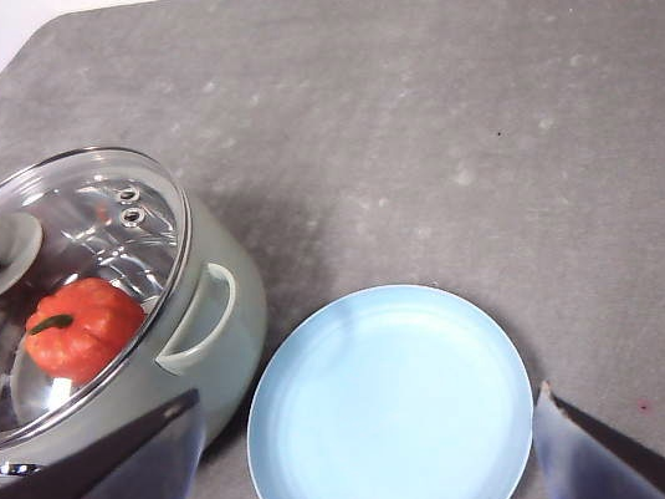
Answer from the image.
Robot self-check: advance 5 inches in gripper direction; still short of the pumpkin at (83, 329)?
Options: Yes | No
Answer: Yes
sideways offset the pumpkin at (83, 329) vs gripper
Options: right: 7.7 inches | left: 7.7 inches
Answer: left: 7.7 inches
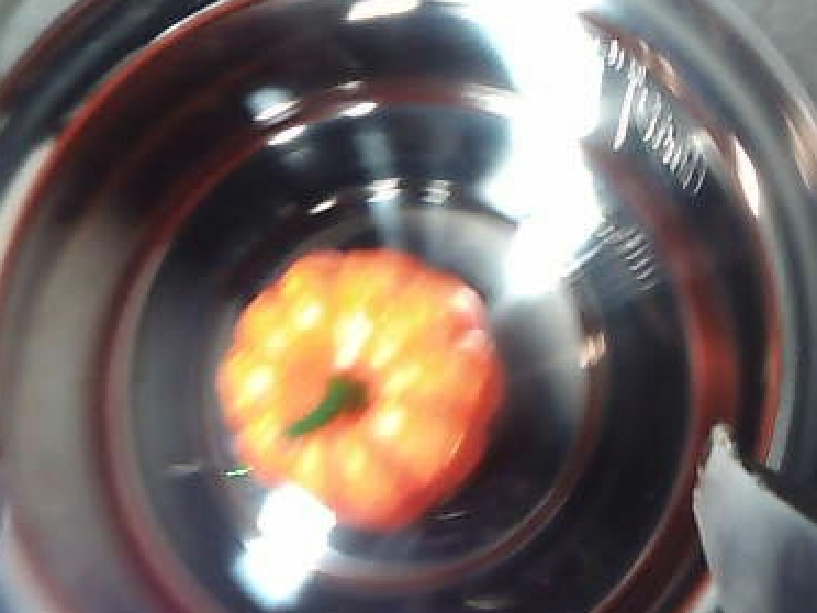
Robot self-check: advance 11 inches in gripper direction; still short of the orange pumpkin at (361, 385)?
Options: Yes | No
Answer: No
